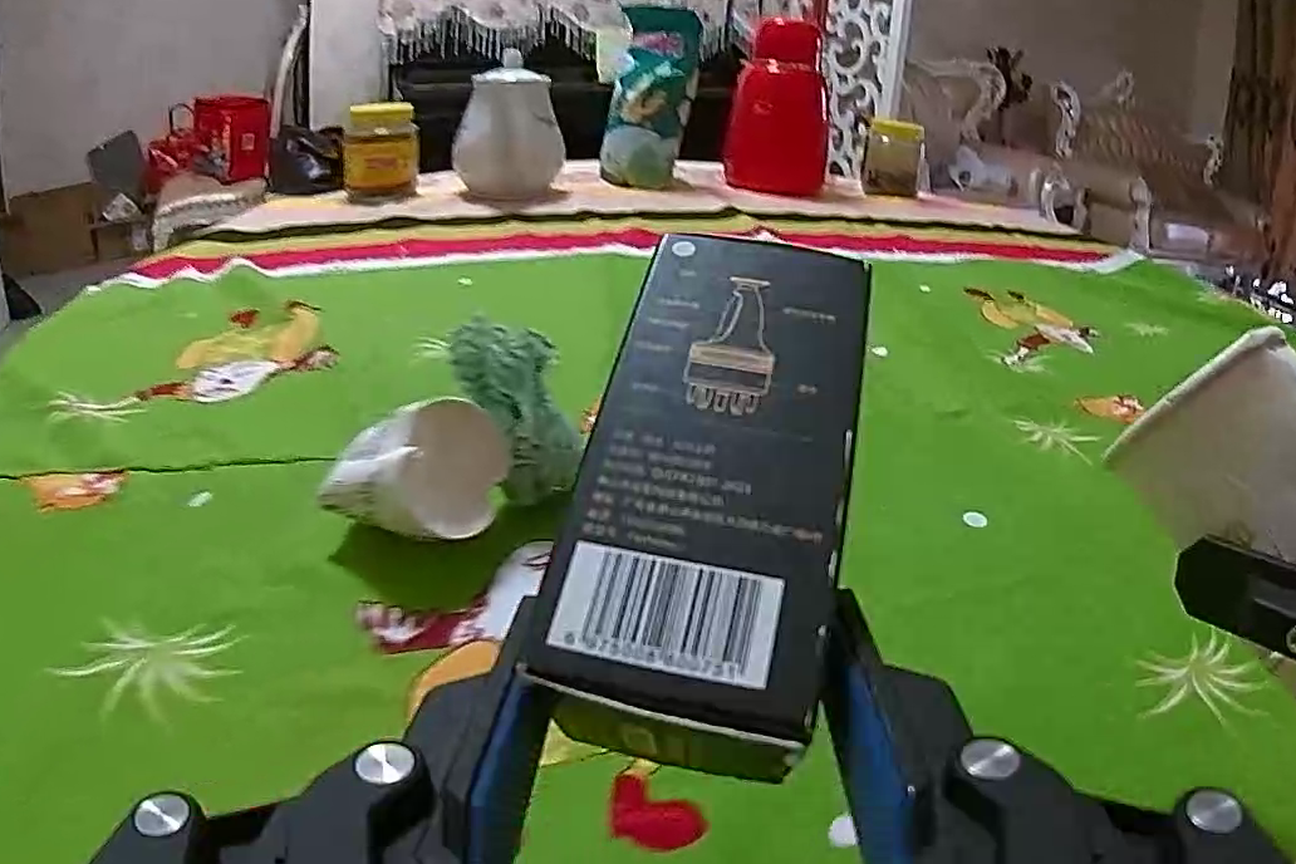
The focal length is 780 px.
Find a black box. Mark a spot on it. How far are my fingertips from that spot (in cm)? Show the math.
Where the fingertips would meet: at (689, 628), depth: about 13.1 cm
Black box: at (681, 618), depth: about 9.8 cm
Forward = object depth - fingertip depth = 9.8 - 13.1 = -3.3 cm
Right of the fingertips: about -0.1 cm
Down from the fingertips: about -1.0 cm
Distance = sqrt(forward^2 + right^2 + down^2) = sqrt((-3.3)^2 + (-0.1)^2 + (-1.0)^2) = 3.4 cm
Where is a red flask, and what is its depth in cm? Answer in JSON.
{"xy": [779, 136], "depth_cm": 94.6}
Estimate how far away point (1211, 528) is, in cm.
14.4
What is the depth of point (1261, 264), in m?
3.962
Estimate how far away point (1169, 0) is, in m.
3.831
